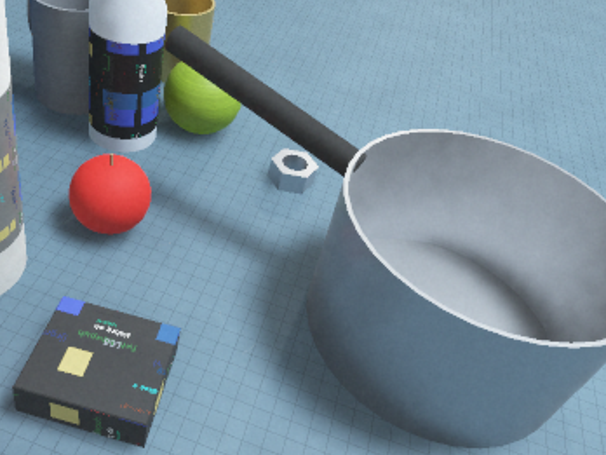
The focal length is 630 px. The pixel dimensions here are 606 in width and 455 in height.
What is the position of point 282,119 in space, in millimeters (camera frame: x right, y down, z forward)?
(-15, -78, 451)

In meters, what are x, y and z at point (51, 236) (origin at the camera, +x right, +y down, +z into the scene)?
(-0.198, 0.007, 0.475)

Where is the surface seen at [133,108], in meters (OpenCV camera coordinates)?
(-0.151, -0.106, 0.543)

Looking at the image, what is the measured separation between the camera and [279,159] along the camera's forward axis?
58.3 centimetres

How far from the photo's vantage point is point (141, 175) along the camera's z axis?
18.74 inches

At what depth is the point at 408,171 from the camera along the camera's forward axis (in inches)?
20.19

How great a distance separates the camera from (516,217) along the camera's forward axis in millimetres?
526

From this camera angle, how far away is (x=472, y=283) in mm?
545

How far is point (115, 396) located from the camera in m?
0.362

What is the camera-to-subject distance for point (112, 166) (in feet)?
1.516

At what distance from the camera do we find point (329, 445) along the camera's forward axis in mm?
406

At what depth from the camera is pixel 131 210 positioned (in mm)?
464

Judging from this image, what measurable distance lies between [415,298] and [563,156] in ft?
1.501
